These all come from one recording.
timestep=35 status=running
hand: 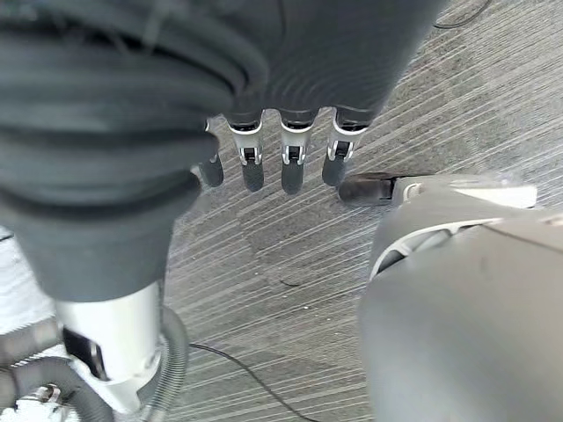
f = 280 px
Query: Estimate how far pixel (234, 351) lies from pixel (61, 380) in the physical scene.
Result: About 18.5 inches
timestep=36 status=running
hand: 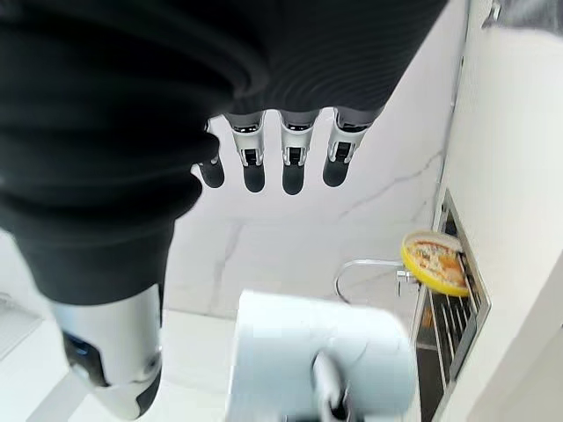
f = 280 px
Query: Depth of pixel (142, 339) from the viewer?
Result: About 2.7 inches
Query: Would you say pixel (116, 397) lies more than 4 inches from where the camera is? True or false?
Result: False
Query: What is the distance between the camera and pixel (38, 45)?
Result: About 1.3 inches
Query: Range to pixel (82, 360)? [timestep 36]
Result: About 2.5 inches
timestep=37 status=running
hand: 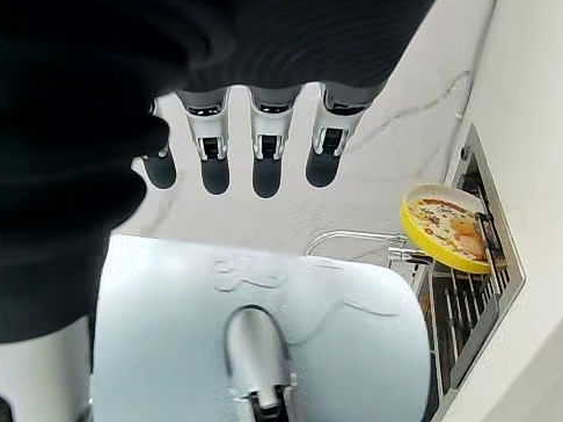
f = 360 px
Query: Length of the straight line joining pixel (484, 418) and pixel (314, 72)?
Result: About 26.6 inches
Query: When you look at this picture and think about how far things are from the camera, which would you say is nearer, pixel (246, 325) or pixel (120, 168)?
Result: Pixel (120, 168)
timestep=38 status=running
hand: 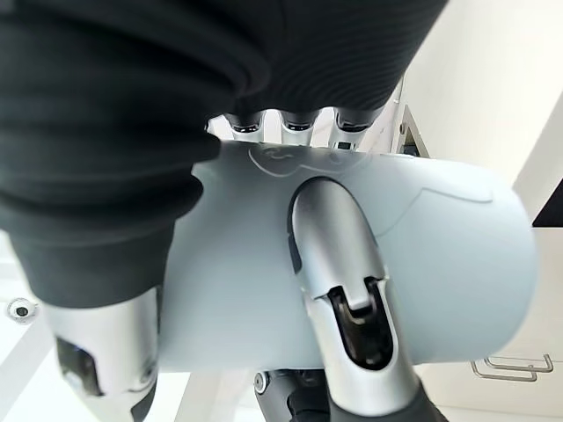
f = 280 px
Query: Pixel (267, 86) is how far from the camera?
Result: About 3.0 inches
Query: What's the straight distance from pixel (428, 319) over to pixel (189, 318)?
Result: About 3.0 inches
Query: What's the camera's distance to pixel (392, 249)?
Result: About 3.5 inches
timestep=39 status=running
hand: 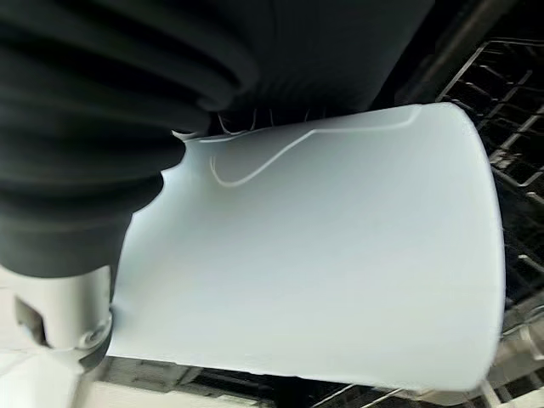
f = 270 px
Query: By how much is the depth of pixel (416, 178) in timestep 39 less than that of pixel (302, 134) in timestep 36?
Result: 3.6 inches
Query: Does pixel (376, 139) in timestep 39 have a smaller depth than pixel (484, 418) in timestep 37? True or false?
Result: True
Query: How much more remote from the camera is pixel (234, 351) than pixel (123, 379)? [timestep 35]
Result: About 27.3 inches
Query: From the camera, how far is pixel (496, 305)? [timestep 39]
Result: About 2.5 inches
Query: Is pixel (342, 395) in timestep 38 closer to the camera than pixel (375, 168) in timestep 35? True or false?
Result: True
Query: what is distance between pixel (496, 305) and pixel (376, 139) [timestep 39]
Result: About 2.0 inches
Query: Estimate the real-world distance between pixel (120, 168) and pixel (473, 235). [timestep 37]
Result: About 27.0 inches
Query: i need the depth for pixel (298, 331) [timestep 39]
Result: About 3.1 inches
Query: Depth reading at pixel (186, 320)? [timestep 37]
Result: About 5.8 inches
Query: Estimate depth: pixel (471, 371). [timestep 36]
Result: About 19.3 inches
